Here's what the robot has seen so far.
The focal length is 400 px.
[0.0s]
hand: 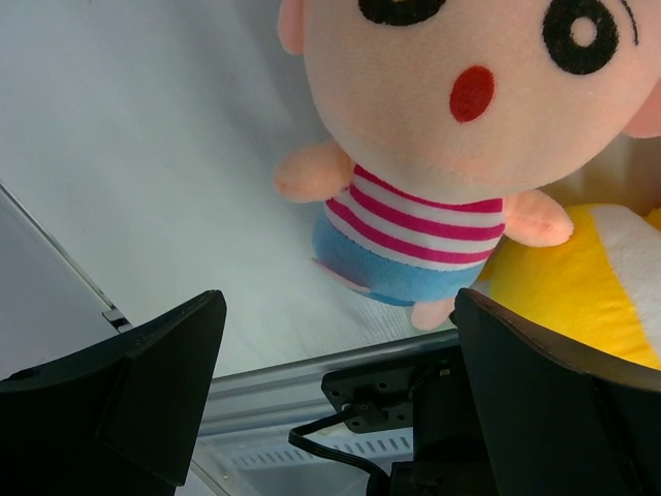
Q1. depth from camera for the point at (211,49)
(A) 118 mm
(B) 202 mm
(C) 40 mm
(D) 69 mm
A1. (B) 202 mm

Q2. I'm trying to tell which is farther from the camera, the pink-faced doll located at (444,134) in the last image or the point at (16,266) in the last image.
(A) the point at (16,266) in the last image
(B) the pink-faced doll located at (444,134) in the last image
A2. (A) the point at (16,266) in the last image

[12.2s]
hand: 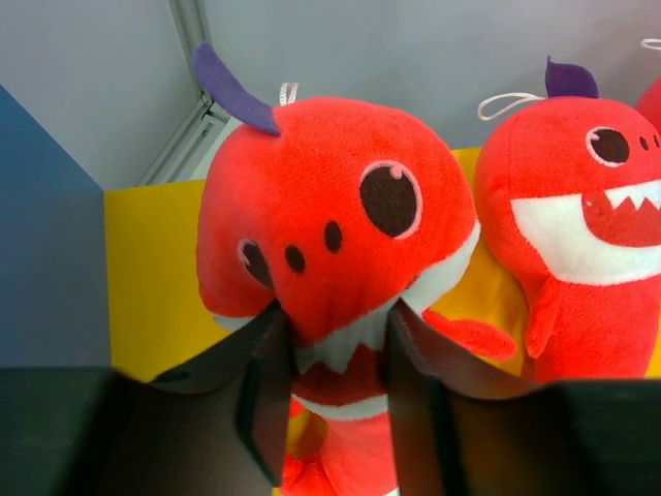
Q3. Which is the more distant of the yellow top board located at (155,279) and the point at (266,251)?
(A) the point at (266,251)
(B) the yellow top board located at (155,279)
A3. (B) the yellow top board located at (155,279)

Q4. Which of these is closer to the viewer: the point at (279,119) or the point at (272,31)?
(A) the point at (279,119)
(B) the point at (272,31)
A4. (A) the point at (279,119)

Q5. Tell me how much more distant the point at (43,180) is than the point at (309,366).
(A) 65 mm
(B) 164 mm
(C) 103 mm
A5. (A) 65 mm

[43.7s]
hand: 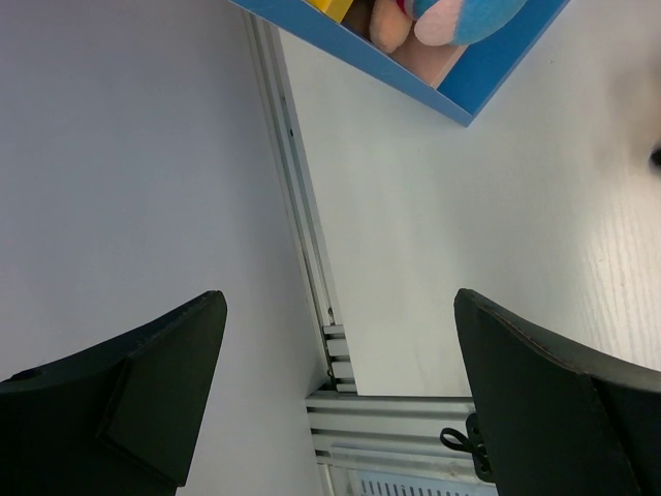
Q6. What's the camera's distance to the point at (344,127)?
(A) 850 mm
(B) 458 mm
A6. (B) 458 mm

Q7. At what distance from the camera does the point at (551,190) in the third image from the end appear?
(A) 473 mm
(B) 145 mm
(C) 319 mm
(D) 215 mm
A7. (D) 215 mm

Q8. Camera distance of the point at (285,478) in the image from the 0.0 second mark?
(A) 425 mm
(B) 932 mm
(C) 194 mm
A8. (A) 425 mm

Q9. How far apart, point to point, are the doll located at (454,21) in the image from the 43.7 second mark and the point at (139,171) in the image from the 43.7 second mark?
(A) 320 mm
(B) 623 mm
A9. (A) 320 mm

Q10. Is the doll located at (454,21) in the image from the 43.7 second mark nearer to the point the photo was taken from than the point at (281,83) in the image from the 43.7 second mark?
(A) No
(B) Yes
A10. (B) Yes

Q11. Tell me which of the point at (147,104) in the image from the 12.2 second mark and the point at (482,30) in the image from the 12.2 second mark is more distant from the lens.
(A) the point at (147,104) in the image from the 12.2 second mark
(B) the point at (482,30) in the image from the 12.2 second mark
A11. (A) the point at (147,104) in the image from the 12.2 second mark

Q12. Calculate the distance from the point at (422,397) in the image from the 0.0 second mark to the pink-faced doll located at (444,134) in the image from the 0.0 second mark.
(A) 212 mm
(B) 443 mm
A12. (A) 212 mm

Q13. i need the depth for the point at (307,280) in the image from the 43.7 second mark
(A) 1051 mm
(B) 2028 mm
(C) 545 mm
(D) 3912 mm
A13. (C) 545 mm

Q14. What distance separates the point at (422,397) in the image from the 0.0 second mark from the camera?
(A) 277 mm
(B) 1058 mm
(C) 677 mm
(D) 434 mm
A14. (A) 277 mm

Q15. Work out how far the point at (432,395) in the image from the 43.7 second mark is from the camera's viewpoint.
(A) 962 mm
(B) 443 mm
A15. (B) 443 mm

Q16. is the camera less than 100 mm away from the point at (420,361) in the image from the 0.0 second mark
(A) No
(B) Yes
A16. (A) No

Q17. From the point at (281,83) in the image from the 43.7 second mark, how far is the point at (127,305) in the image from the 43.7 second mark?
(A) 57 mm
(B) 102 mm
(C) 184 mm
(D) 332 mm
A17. (D) 332 mm

